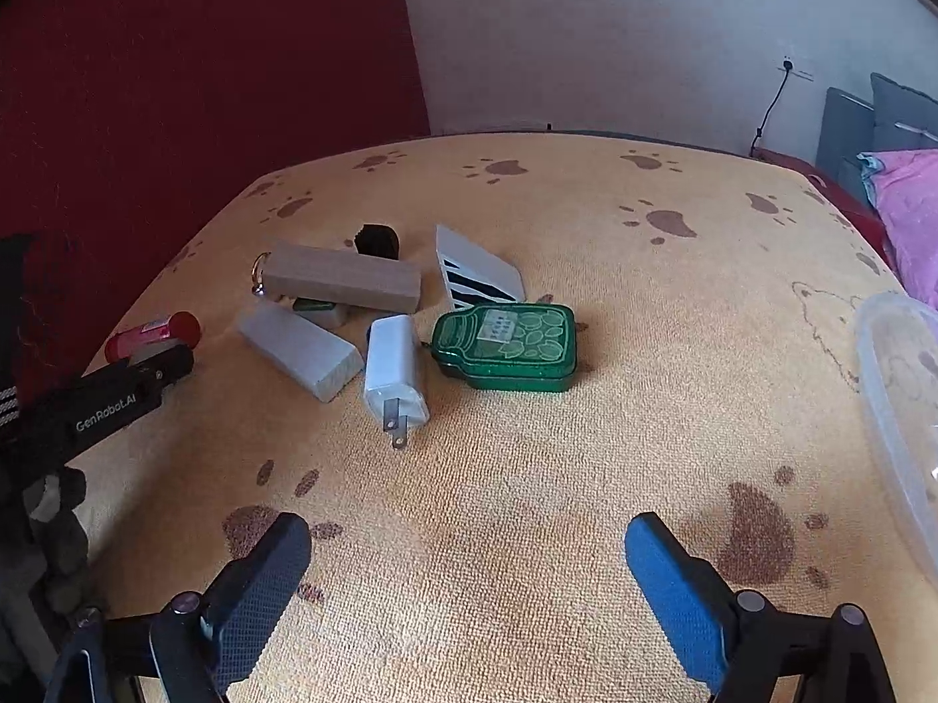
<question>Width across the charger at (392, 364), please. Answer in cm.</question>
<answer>2.3 centimeters</answer>
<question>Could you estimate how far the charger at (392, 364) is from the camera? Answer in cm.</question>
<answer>16.5 centimeters</answer>
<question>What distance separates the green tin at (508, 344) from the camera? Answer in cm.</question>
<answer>17.9 centimeters</answer>
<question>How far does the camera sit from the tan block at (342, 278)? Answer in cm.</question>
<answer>20.9 centimeters</answer>
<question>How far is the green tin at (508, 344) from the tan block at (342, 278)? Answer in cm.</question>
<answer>10.1 centimeters</answer>
